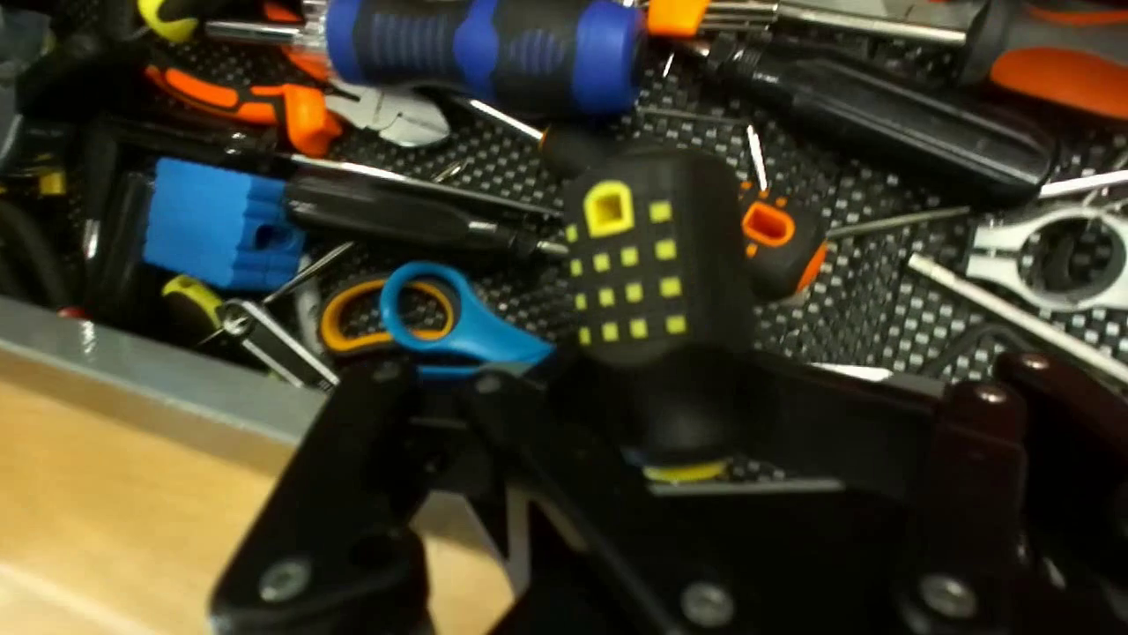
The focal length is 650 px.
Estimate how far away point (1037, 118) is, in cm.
21.1
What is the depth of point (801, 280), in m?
0.217
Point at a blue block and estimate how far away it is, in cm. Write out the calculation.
Location: (220, 226)
Edge pixels: (147, 213), (303, 245)
Size in pixels = sqrt((303 - 147)^2 + (245 - 213)^2) = 159 px
Real size ≈ 7.1 cm
Distance from the camera = focal length * real size / size in pixels = 650 * 7.1 / 159 = 29.0 cm
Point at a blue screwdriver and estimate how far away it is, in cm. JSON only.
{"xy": [484, 49], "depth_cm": 22.2}
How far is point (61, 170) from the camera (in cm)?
34.0
